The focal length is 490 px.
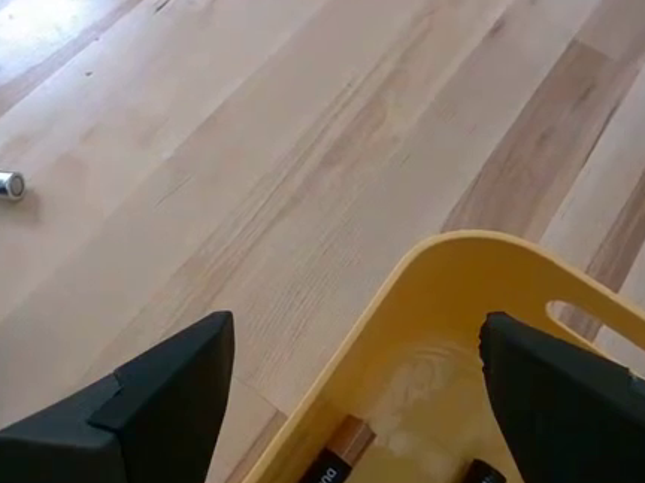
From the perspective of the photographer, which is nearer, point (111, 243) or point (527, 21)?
point (111, 243)

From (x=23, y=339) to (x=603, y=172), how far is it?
0.298 metres

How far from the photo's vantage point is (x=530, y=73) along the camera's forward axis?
283mm

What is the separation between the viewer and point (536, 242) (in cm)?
24.1

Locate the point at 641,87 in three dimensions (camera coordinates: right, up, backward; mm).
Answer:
(185, 90, -283)

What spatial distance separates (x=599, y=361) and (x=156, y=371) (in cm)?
7.2

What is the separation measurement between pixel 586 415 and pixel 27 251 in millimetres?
239

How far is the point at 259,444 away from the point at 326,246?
0.094 meters

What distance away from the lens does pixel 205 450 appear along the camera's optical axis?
0.284 ft

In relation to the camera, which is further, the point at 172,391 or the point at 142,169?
the point at 142,169

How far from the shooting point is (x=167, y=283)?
0.224 meters

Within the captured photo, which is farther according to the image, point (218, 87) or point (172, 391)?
point (218, 87)

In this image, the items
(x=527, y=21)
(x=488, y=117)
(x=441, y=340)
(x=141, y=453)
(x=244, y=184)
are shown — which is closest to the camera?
(x=141, y=453)

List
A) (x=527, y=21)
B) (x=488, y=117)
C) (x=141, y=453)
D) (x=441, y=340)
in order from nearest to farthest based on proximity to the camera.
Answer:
1. (x=141, y=453)
2. (x=441, y=340)
3. (x=488, y=117)
4. (x=527, y=21)

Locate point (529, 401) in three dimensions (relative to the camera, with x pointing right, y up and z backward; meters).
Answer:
(0.037, -0.029, -0.085)

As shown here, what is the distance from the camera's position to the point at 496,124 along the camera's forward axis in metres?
0.268

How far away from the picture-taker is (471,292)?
0.181m

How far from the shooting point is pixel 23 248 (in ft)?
0.746

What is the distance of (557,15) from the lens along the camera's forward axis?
30.3 cm

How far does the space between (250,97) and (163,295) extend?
4.67 inches

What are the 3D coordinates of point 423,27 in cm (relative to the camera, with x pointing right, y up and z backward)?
(6.1, 12.9, -29.4)

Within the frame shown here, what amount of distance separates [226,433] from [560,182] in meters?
0.207

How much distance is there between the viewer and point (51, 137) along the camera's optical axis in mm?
252
